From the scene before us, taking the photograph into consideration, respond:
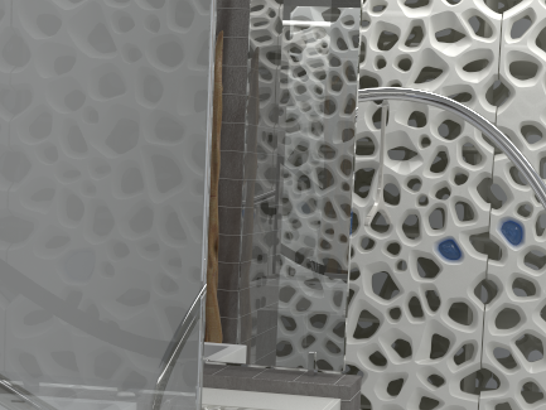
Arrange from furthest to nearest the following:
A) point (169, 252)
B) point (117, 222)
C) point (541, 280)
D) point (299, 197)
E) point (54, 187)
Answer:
1. point (541, 280)
2. point (299, 197)
3. point (169, 252)
4. point (117, 222)
5. point (54, 187)

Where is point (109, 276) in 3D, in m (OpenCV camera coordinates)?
(-0.23, 0.10, 1.62)

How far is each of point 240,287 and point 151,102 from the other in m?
2.02

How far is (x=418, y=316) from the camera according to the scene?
20.7 feet

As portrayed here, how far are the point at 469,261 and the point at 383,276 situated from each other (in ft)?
7.98

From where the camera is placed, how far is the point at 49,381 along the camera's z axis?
4.75 feet

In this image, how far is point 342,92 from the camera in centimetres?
363

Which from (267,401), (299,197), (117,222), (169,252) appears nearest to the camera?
(117,222)

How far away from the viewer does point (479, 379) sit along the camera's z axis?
6.91 m

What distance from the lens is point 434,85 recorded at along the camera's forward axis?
19.0ft

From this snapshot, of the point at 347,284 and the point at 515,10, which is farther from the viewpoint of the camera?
the point at 515,10

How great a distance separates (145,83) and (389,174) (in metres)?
4.21

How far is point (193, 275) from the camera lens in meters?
1.97

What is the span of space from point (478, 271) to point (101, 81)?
14.4 feet

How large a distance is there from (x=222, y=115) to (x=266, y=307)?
2.11 ft

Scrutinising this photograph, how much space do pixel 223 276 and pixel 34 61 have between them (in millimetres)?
2399

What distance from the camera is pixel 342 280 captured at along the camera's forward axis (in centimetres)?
364

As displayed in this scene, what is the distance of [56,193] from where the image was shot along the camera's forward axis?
1.45 meters

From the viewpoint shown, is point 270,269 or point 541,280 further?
point 541,280

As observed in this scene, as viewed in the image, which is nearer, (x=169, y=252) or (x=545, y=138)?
(x=169, y=252)

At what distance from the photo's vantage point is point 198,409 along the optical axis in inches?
80.1

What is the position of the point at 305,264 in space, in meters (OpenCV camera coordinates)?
(0.11, 0.19, 3.67)

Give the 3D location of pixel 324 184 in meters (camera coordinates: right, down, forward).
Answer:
(0.17, -0.07, 3.65)
